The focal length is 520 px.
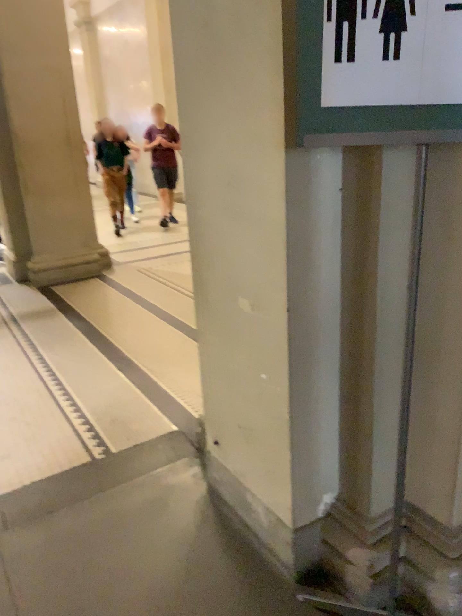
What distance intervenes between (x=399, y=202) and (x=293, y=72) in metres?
0.43

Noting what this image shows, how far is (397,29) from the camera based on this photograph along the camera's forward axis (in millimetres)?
953

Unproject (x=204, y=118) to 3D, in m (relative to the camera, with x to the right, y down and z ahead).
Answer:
(-0.08, -0.57, 1.57)

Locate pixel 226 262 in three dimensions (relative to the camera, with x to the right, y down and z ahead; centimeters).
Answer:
(-2, -14, 165)

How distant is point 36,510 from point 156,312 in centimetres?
232

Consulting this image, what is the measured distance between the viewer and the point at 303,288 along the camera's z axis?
1463 mm

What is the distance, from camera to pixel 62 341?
3.83m

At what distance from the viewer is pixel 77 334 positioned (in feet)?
12.9

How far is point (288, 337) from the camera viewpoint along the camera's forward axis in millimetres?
1484

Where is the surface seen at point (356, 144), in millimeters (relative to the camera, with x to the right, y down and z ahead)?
(262, -341, 1085)

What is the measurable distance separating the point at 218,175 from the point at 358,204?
1.48 feet

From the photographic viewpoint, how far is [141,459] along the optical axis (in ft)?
7.95

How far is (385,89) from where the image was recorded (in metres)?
1.00

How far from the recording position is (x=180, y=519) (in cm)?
205

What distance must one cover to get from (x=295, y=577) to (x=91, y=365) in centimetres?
207

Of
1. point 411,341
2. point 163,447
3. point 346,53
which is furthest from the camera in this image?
point 163,447

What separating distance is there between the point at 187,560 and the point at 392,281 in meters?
1.23

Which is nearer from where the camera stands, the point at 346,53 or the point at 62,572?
the point at 346,53

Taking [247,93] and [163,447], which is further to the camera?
[163,447]

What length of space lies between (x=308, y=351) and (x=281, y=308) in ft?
0.56

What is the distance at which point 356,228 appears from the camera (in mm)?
1392

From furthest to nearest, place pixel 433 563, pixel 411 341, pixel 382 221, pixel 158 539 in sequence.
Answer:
pixel 158 539, pixel 433 563, pixel 411 341, pixel 382 221

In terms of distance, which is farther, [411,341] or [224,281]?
[224,281]
